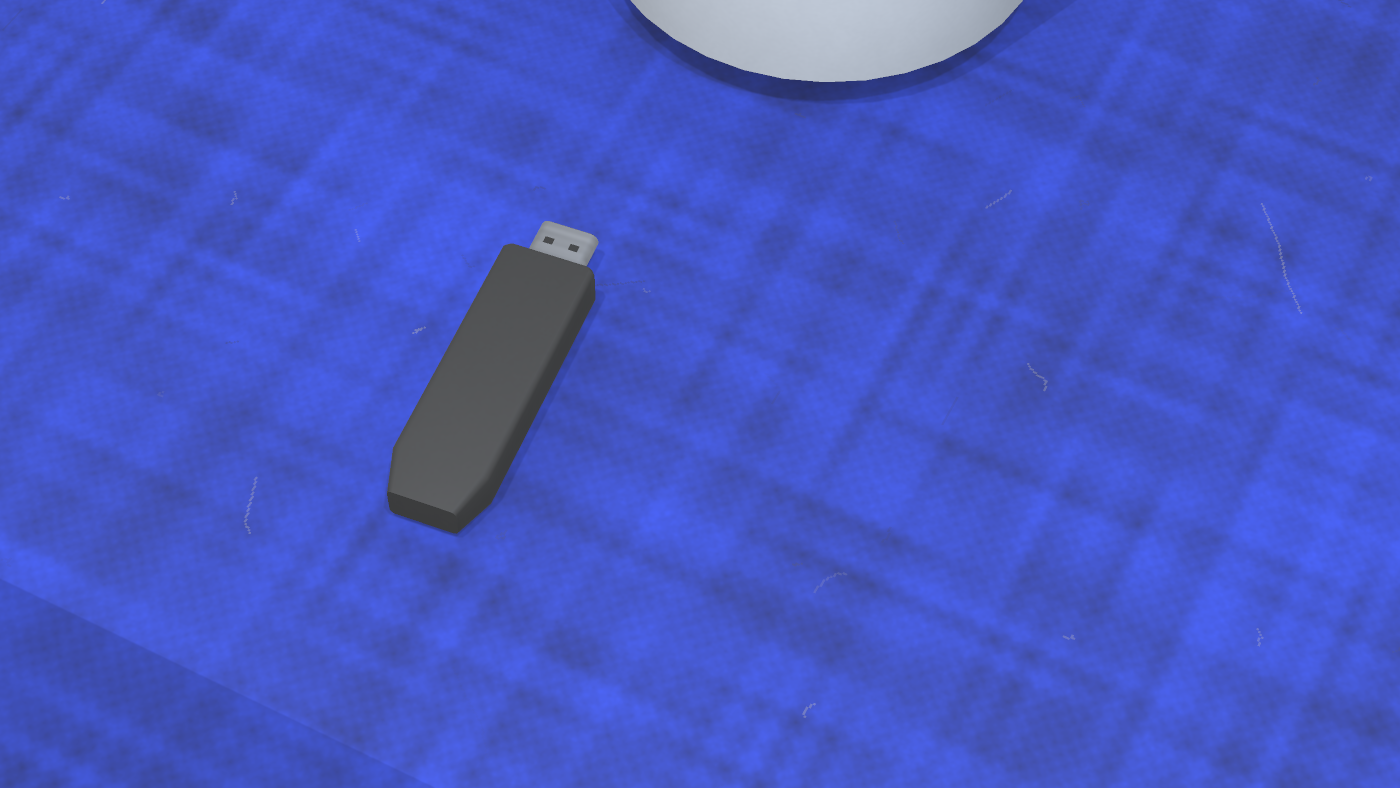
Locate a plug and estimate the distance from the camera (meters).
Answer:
[492,379], 0.312 meters

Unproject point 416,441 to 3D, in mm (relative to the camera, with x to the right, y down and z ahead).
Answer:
(-36, 6, 307)

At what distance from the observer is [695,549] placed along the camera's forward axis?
0.31 m

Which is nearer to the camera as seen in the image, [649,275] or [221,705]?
[221,705]

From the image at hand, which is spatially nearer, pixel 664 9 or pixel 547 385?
pixel 547 385

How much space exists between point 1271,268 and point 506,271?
0.343 ft

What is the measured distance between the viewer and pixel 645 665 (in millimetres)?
297

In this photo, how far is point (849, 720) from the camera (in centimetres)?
29.3

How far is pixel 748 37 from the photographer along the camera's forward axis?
339mm

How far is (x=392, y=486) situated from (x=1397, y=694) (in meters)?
0.13

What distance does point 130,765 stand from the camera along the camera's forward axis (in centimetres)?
28.8

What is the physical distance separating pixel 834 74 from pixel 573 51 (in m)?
0.04

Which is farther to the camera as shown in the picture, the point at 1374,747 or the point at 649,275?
the point at 649,275

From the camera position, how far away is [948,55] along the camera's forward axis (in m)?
0.35

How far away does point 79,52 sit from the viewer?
354 millimetres

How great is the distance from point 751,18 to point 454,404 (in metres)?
0.07

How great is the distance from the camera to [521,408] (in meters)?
0.31

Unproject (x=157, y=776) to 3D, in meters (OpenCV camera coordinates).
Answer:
(-0.064, 0.045, 0.288)
